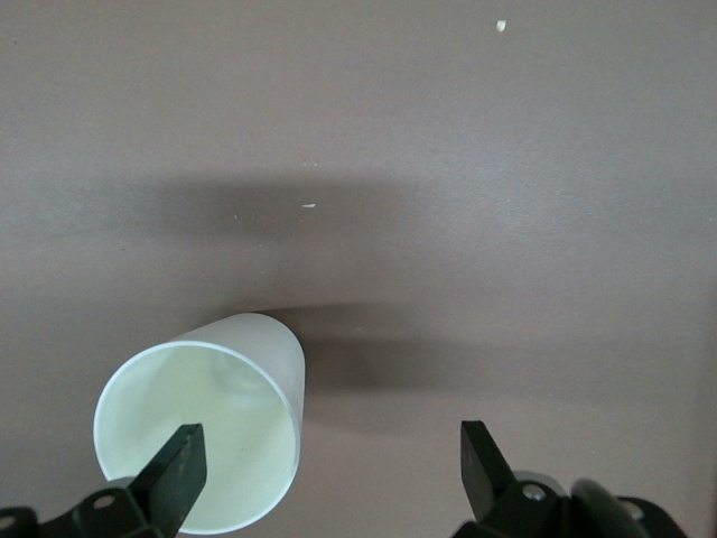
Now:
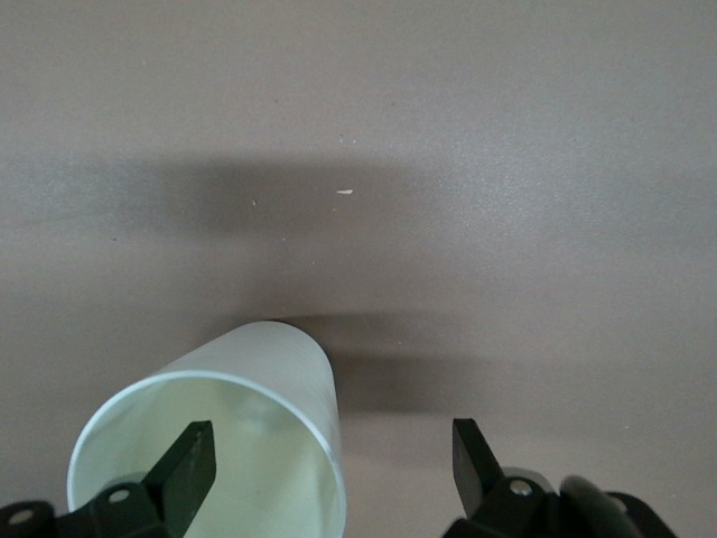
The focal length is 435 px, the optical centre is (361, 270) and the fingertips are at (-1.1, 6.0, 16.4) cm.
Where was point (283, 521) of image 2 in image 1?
[261, 465]
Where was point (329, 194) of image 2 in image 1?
[296, 208]
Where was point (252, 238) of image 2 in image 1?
[235, 245]
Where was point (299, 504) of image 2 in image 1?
[274, 455]
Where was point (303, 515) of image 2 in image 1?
[276, 462]
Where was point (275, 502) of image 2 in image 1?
[255, 453]
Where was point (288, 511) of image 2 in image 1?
[265, 461]
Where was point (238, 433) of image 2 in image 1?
[225, 402]
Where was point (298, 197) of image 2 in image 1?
[271, 211]
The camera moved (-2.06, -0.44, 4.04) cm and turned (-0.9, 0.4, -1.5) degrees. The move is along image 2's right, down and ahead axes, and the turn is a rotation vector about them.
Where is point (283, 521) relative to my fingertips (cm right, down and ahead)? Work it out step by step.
Match in image 1: (261, 465)
Lens distortion: small
With the camera's turn undone = (261, 465) rotated by (0.9, -0.4, 1.5) degrees = (254, 454)
Disparity in y = 454 - 521 = -67 px
Pixels from centre = 454 - 270 = 184 px
Depth = (focal length * move down - pixels from centre * move ahead) / disparity = (435 * (-0.44) - 184 * 4.04) / (-67) = (-191.4 - 743.36) / (-67) = -934.76 / (-67) = 14.0 cm
Right of the camera = (x - centre x) * depth / focal length = (283 - 361) * 14.0 / 435 = -2.5 cm
Down from the camera = (y - centre y) * depth / focal length = (521 - 270) * 14.0 / 435 = 8.1 cm
Offset = (right, down, depth) - fingertips = (-2.5, 8.1, 14.0) - (-1.1, 6.0, 16.4) = (-1.4, 2.1, -2.4) cm
Would the fingertips close on that exact spot? no
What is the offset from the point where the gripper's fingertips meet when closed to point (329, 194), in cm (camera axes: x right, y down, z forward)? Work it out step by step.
Match in image 1: (296, 208)
Lens distortion: small
With the camera's turn undone = (296, 208) rotated by (0.9, -0.4, 1.5) degrees = (294, 199)
Disparity in x = 294 - 329 = -35 px
Pixels from centre = 294 - 361 = -67 px
Depth = (focal length * move right - pixels from centre * move ahead) / disparity = (435 * (-2.06) - (-67) * 4.04) / (-35) = (-896.1 - (-270.68)) / (-35) = -625.42 / (-35) = 17.9 cm
Right of the camera = (x - centre x) * depth / focal length = (329 - 361) * 17.9 / 435 = -1.3 cm
Down from the camera = (y - centre y) * depth / focal length = (194 - 270) * 17.9 / 435 = -3.1 cm
Offset = (right, down, depth) - fingertips = (-1.3, -3.1, 17.9) - (-1.1, 6.0, 16.4) = (-0.2, -9.1, 1.5) cm
Would the fingertips close on that exact spot? no
